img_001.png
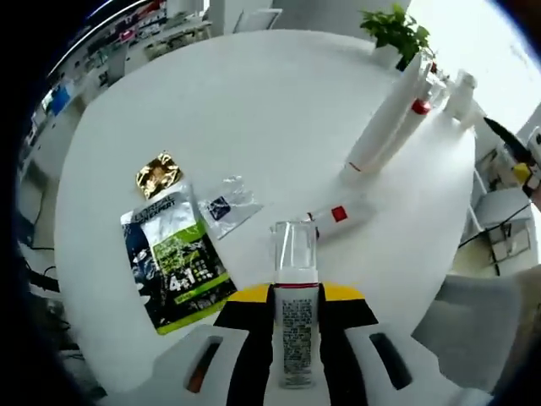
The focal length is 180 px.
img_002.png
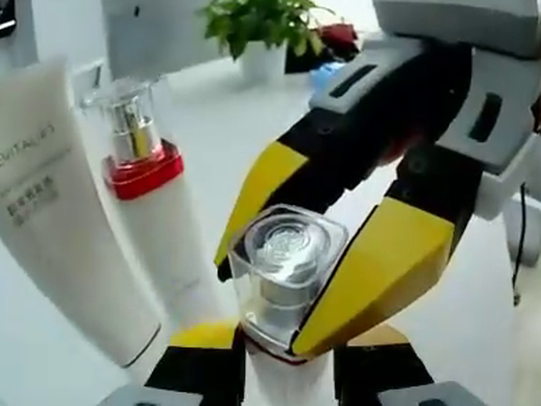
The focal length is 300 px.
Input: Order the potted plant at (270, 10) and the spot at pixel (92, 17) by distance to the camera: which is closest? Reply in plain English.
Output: In the depth comparison of the potted plant at (270, 10) and the spot at pixel (92, 17), the closer one is the potted plant at (270, 10).
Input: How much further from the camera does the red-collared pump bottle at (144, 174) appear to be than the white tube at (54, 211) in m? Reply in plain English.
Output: Relative to the camera, the red-collared pump bottle at (144, 174) is deeper than the white tube at (54, 211) by 0.031 m.
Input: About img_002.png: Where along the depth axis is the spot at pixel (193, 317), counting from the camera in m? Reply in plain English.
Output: From the lens, the spot at pixel (193, 317) is about 0.175 m away.
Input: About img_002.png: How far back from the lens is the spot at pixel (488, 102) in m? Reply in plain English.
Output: Judging by eye, the spot at pixel (488, 102) is 0.074 m from the camera.
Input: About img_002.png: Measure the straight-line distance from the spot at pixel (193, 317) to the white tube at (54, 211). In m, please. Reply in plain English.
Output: The actual distance between the spot at pixel (193, 317) and the white tube at (54, 211) is close to 0.114 m.
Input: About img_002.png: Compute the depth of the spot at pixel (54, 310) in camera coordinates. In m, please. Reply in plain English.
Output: The range from the camera to the spot at pixel (54, 310) is 0.198 m.
